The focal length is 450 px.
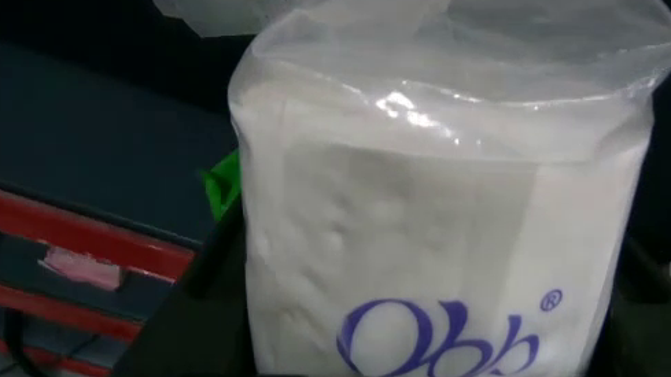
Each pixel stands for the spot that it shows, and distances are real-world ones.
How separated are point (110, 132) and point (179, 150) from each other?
6.5 cm

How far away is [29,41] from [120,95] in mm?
107

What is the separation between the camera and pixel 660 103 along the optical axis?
468 millimetres

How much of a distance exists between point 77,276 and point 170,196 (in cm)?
45.0

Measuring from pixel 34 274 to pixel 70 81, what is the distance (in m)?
0.429

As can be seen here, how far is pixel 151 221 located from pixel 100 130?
110 millimetres

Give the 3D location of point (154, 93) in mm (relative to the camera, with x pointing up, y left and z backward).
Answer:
(95, 182, -475)

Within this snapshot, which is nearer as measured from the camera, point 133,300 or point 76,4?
point 76,4

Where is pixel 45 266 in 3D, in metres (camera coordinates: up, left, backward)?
(-0.124, 0.458, -0.762)

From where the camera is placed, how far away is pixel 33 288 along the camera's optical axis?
0.750 m

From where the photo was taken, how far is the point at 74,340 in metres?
1.057

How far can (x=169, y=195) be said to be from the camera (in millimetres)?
424

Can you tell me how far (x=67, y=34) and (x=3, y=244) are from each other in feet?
1.471

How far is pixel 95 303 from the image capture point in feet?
2.481

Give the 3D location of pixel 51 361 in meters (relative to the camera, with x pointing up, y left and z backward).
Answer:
(-0.383, 0.625, -1.063)

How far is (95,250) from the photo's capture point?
0.421 meters

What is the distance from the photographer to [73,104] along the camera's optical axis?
0.458 meters

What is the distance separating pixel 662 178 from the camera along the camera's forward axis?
1.664 ft

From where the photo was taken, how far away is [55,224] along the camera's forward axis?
1.350 feet
